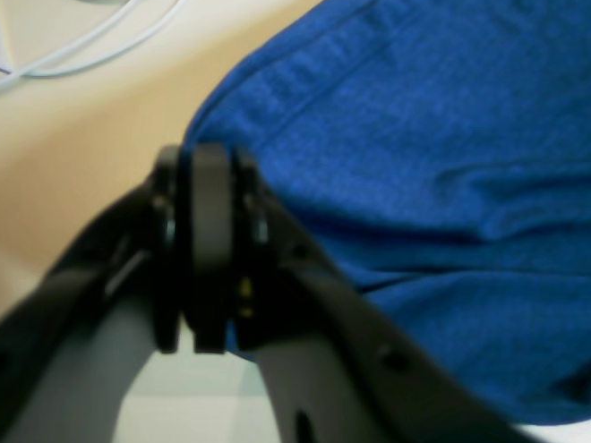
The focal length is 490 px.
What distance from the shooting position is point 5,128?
23.7cm

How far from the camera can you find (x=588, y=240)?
0.240 meters

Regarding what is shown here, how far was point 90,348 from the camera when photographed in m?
0.070

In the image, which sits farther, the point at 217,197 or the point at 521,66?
the point at 521,66

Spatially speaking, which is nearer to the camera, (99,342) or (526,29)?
(99,342)

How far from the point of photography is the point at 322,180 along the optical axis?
0.227 meters

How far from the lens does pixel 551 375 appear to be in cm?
22.3

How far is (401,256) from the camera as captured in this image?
9.07 inches

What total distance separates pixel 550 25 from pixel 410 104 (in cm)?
8.6

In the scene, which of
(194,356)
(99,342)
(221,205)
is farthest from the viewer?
(194,356)

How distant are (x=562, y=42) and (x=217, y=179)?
0.767ft

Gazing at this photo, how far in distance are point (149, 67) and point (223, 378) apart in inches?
6.45

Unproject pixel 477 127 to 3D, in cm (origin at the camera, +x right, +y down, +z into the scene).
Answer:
(8.3, -4.5, 24.7)

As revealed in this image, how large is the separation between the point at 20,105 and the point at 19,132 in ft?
0.055

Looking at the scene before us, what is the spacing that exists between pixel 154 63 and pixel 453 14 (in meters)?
0.157

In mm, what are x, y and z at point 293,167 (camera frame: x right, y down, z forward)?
(-2, -25, 225)

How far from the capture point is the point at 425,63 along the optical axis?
25.4 cm

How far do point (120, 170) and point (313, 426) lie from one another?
0.189m

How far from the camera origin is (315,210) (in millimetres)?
220

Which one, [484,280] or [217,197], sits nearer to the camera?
[217,197]

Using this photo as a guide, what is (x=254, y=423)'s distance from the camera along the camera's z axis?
8.10 inches

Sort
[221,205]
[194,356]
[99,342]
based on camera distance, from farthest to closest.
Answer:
1. [194,356]
2. [221,205]
3. [99,342]

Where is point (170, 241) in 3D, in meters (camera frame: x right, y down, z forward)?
(-0.025, 0.004, 0.094)
